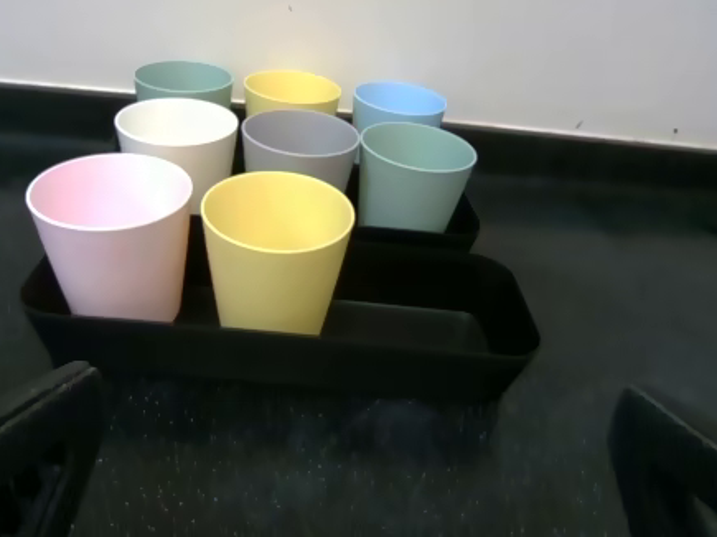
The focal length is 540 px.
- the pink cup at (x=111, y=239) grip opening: 65 millimeters.
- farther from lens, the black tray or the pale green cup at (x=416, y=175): The pale green cup.
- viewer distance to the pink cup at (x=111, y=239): 231 millimeters.
